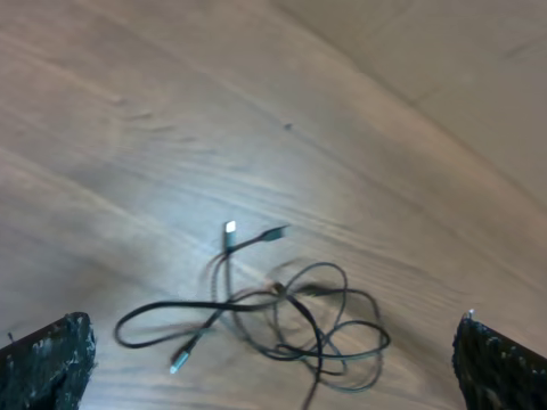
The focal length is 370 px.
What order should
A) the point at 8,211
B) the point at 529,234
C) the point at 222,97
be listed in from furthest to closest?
the point at 529,234 > the point at 222,97 > the point at 8,211

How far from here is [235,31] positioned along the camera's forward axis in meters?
0.531

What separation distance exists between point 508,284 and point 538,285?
89 millimetres

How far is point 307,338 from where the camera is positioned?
20.80 inches

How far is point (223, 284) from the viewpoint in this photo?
0.491m

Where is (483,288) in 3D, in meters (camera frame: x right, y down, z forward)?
(0.386, 0.154, 0.668)

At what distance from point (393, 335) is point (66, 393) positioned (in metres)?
0.578

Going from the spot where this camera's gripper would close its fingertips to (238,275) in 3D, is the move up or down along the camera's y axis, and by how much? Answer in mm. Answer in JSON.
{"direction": "down", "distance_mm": 60}

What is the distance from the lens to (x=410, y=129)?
637 mm

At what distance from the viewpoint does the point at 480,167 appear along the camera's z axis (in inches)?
27.29

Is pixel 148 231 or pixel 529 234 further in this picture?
pixel 529 234

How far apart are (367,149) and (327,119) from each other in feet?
0.277

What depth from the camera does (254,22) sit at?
0.544 m

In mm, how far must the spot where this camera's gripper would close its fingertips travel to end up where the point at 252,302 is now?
420

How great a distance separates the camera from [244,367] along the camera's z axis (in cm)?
49.1

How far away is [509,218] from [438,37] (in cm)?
40.9

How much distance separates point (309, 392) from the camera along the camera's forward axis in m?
0.521

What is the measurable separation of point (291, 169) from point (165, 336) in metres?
0.281

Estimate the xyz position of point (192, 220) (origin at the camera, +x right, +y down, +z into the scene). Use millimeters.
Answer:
(-105, 20, 484)

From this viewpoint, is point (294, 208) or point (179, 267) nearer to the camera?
point (179, 267)

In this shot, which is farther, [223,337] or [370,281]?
[370,281]

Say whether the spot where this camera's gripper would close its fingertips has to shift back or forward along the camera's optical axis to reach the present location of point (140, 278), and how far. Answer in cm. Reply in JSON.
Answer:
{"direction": "forward", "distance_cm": 35.8}

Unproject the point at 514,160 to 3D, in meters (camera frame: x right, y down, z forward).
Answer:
(0.440, -0.082, 0.663)

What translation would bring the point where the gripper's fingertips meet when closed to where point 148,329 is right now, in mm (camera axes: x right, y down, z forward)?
(-152, 118, 356)

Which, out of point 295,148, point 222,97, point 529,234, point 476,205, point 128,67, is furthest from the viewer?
point 529,234

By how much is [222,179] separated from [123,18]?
24.0 cm

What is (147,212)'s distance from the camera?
0.464 metres
